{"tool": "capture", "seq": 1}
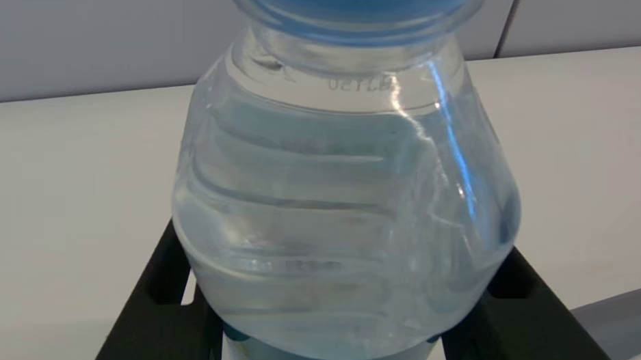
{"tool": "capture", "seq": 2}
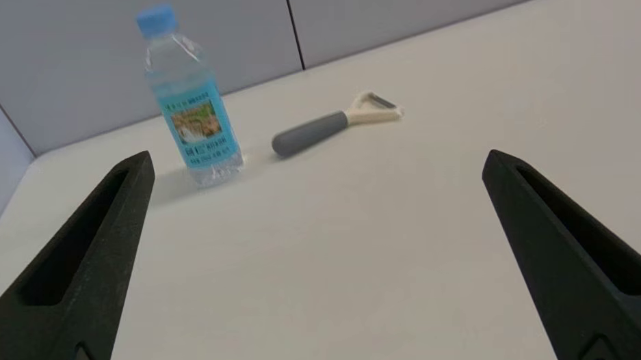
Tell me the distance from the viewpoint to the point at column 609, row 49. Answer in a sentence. The depth is 501 mm.
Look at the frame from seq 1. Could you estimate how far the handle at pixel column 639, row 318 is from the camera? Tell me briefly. 176 mm.
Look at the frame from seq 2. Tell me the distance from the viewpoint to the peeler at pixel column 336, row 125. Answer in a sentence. That's 473 mm.
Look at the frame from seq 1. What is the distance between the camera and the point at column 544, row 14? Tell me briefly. Approximately 297 mm.
